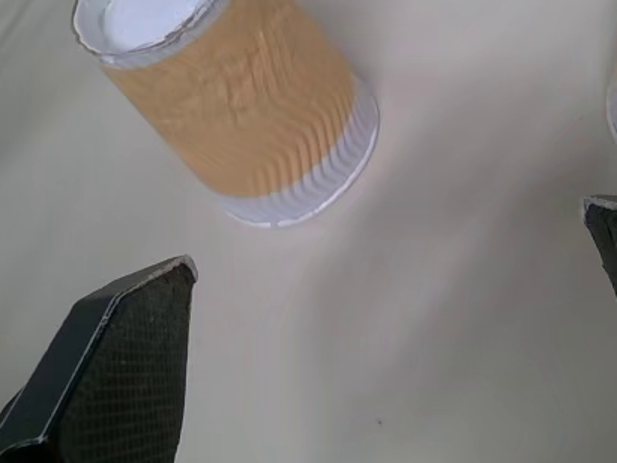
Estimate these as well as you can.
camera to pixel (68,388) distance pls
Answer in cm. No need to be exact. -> 7
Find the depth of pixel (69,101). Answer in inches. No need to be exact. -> 11
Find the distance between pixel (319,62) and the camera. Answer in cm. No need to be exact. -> 18
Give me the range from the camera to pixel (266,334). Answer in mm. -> 191
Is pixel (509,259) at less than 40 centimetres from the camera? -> yep
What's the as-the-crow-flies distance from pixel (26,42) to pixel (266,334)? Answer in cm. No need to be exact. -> 23
